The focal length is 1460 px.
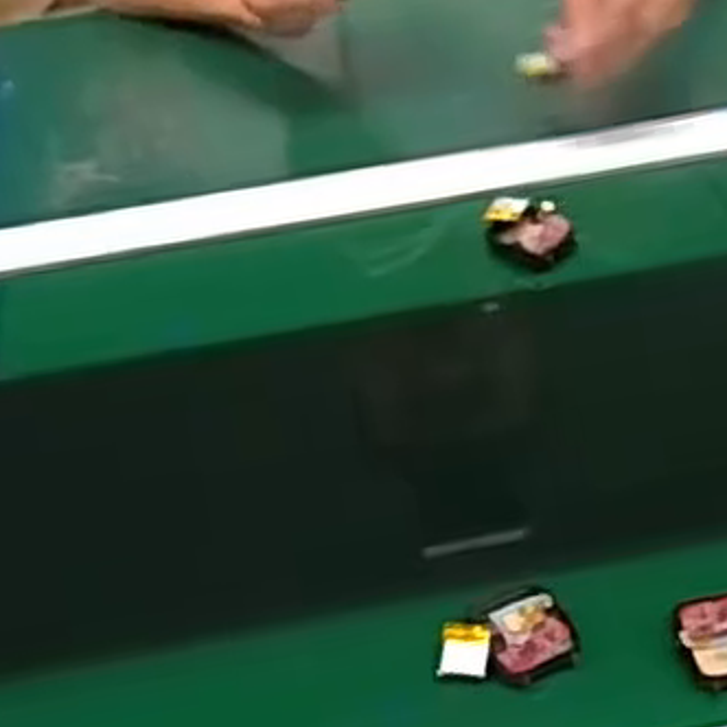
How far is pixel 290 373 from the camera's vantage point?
1.328 metres

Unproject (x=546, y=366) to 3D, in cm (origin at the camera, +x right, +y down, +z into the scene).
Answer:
(16.5, 0.3, 131.5)

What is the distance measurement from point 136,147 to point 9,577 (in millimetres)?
581

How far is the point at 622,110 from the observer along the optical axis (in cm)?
107.9

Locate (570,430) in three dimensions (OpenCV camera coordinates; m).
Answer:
(0.186, 0.060, 1.303)

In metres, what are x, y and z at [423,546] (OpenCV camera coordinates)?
(0.052, 0.157, 1.247)

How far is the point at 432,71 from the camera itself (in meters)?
1.088

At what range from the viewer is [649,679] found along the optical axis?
0.564 metres

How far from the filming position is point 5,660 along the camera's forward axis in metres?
1.396

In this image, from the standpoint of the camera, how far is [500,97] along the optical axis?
3.318 feet

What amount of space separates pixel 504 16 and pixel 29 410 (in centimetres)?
54.7

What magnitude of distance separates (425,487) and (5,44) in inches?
19.25

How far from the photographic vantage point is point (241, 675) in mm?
594

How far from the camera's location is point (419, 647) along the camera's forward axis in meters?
0.589

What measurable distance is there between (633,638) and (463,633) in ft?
0.226

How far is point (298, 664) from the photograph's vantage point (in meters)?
0.595

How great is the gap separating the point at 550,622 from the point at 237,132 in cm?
49.2
